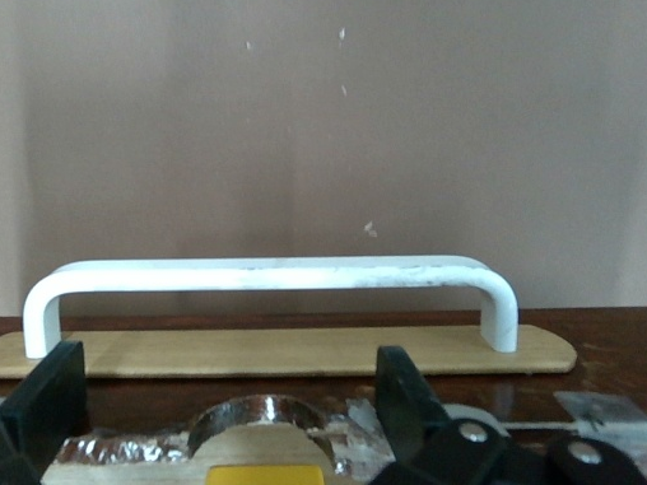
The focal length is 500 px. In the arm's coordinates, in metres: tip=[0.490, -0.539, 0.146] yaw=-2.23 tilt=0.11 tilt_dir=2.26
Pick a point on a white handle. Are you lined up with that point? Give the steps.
White handle: at (270, 276)
Going straight down, the gripper lands at: (251, 233)
Offset right in the image: about 0.014 m
Offset up in the image: about 0.017 m, after correcting for the viewing angle (in raw pixels, the point is below the landing spot)
Image right, in the arm's axes = (cos(yaw), sin(yaw)) = (cos(-2.23), sin(-2.23)) = (-0.612, -0.790)
Image up, in the arm's axes = (-sin(yaw), cos(yaw)) = (0.790, -0.612)
Move = offset right * image right + offset up * image up = 0.014 * (-0.612, -0.790) + 0.017 * (0.790, -0.612) = (0.005, -0.021) m
Target = tip + move = (0.490, -0.539) + (0.005, -0.021) = (0.495, -0.560) m
Length of the move = sqrt(0.005^2 + (-0.021)^2) = 0.022 m
Lined up (within 0.02 m)? 0.022 >= 0.02, so no
